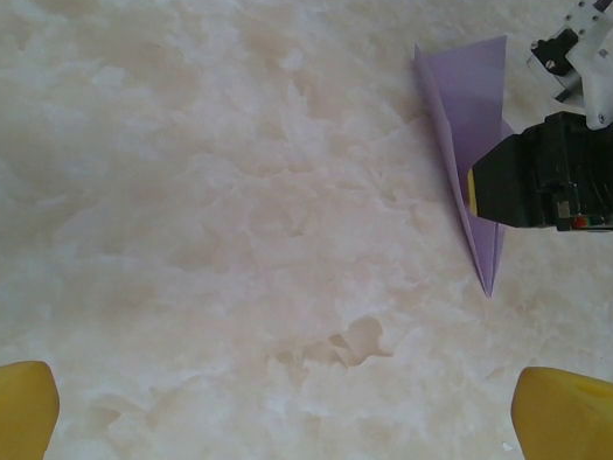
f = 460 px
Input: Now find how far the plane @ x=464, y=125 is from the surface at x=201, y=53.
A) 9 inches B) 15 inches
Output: A) 9 inches
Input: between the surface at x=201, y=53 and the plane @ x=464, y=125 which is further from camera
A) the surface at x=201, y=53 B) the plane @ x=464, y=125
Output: B) the plane @ x=464, y=125
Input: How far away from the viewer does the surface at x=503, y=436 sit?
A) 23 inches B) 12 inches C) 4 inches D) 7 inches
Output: B) 12 inches
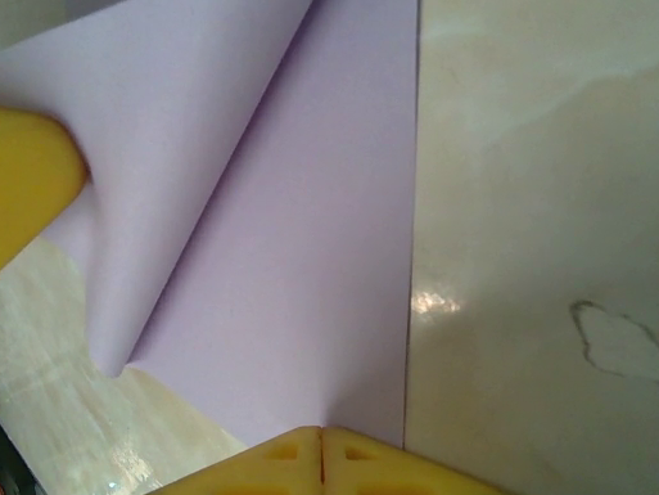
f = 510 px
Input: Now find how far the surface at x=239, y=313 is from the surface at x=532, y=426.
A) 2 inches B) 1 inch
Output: A) 2 inches
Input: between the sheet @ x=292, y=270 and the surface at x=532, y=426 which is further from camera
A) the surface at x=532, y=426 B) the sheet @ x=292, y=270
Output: B) the sheet @ x=292, y=270
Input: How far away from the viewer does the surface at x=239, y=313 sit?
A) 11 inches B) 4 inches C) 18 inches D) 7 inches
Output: B) 4 inches
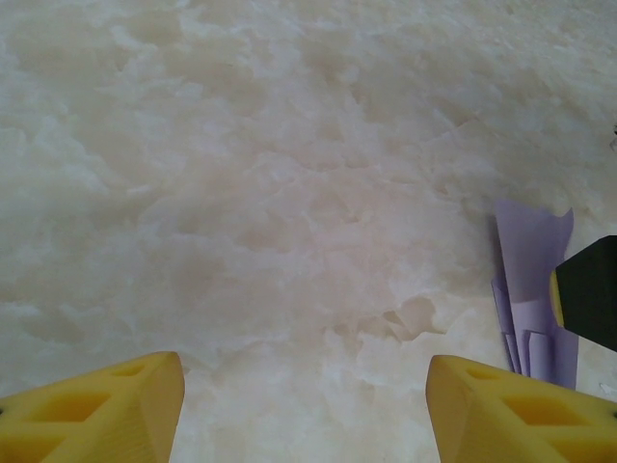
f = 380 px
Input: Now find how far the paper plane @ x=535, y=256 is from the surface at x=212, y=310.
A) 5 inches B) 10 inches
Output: B) 10 inches
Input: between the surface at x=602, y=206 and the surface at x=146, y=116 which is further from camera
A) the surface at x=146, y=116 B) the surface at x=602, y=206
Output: B) the surface at x=602, y=206
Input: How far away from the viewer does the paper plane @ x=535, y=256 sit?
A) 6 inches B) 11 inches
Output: B) 11 inches
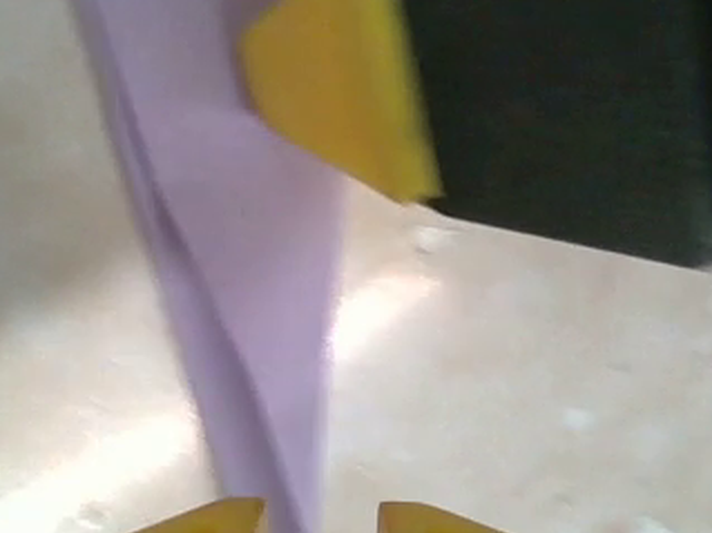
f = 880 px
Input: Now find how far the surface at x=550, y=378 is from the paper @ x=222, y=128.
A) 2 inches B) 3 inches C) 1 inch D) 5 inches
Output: B) 3 inches
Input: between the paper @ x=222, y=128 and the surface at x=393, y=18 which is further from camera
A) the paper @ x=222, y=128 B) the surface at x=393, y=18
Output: A) the paper @ x=222, y=128
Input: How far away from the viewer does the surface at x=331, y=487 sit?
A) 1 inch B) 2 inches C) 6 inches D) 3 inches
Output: C) 6 inches
